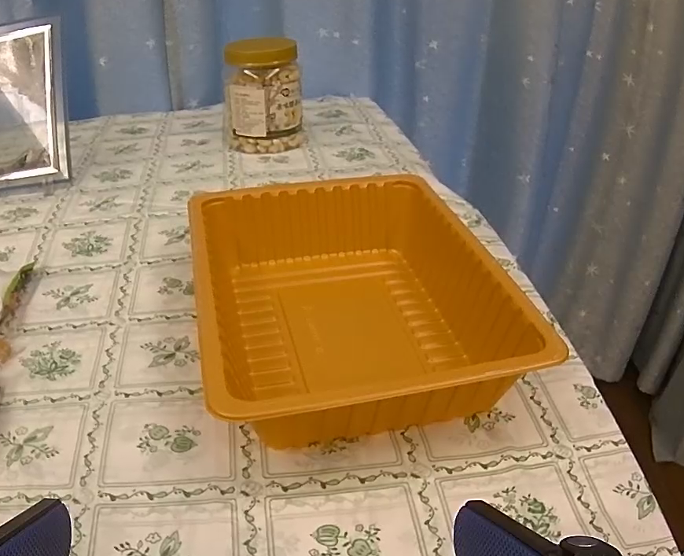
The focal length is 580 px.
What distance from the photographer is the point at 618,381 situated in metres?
1.503

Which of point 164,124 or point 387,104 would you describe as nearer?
point 164,124

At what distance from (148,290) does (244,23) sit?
2.120ft

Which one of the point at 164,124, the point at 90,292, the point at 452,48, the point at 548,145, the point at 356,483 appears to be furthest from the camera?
the point at 548,145

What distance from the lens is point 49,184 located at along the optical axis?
2.185ft

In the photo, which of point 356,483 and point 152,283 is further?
point 152,283

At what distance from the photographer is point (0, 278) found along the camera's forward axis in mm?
468

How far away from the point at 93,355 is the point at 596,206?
4.005ft

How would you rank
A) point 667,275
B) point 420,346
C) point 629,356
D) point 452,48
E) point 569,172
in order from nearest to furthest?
point 420,346 → point 452,48 → point 569,172 → point 667,275 → point 629,356

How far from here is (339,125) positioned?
33.06 inches

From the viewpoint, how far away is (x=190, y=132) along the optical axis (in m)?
0.817

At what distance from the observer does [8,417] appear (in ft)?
1.173

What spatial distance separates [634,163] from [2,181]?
1245 millimetres

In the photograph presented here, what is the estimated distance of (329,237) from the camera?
1.767ft

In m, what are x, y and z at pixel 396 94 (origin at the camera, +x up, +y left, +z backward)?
(0.345, -0.108, -1.074)

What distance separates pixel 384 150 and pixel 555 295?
2.875ft

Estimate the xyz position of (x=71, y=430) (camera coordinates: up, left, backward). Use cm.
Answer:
(-9.8, 17.8, -35.2)

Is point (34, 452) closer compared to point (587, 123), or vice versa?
point (34, 452)

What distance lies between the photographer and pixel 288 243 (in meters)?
0.531

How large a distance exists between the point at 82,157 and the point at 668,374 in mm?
1455

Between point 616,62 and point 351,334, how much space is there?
1021 millimetres

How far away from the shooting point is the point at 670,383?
134.4cm

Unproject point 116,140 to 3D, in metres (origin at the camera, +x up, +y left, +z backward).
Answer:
(0.208, 0.318, -0.797)
